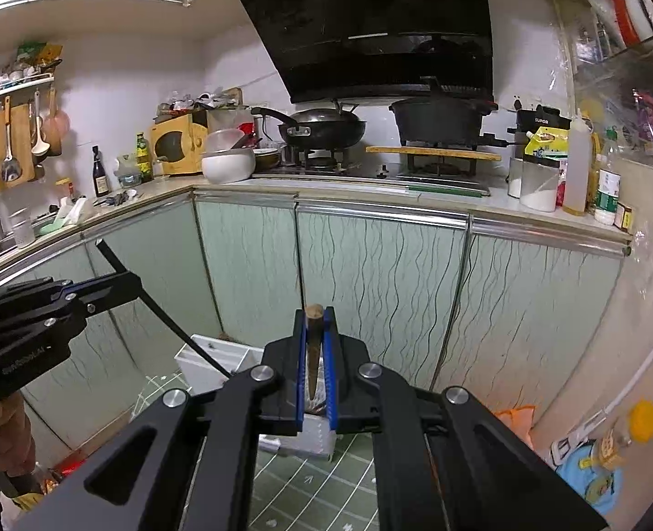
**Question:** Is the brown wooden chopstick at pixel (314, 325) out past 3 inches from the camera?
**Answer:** Yes.

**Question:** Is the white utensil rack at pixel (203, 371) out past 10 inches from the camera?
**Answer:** Yes.

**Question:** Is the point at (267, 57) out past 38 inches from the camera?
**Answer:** Yes.

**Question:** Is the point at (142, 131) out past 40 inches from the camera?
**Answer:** Yes.

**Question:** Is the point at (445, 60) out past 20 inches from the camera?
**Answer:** Yes.

